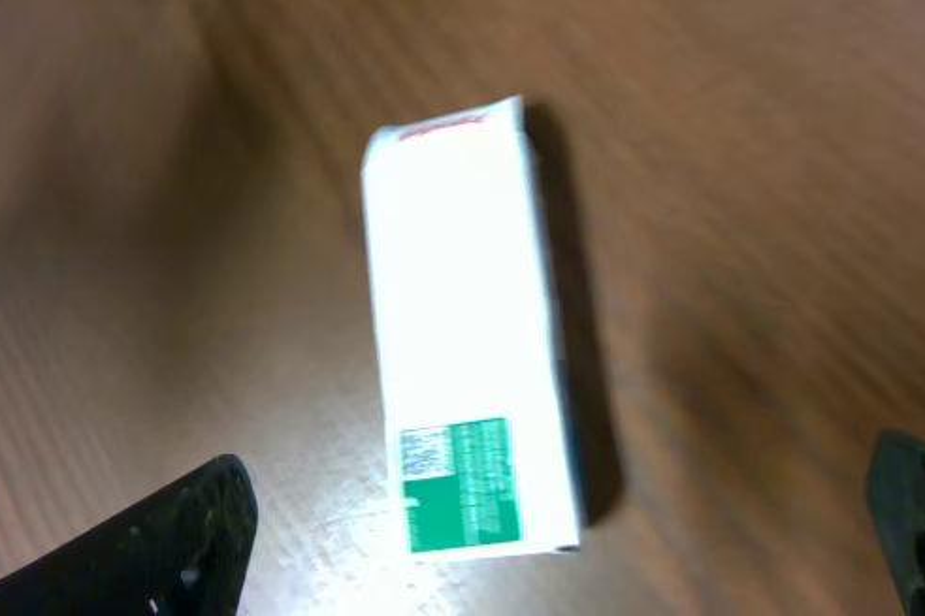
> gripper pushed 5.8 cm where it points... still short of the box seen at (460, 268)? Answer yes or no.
Yes
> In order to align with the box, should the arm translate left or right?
Left
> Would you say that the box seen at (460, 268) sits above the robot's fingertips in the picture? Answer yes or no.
Yes
